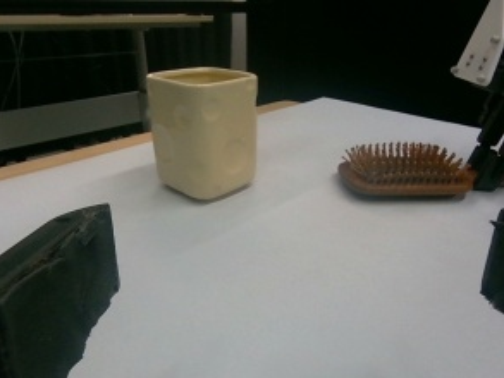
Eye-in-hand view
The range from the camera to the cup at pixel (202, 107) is 0.308 m.
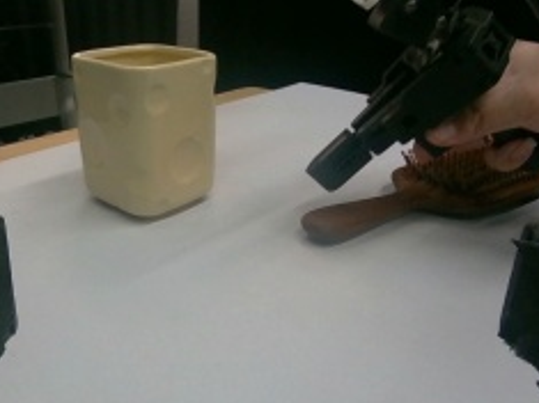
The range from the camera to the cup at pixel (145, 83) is 0.311 m.
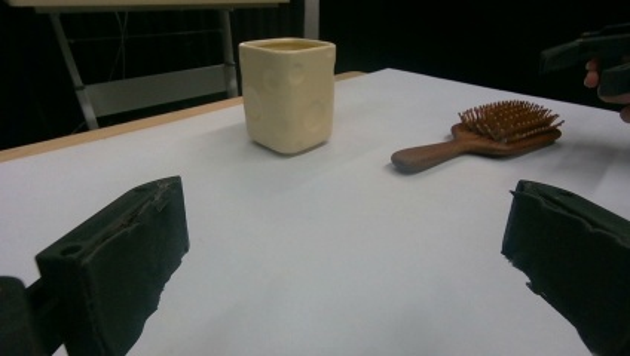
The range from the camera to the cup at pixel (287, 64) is 0.299 m.
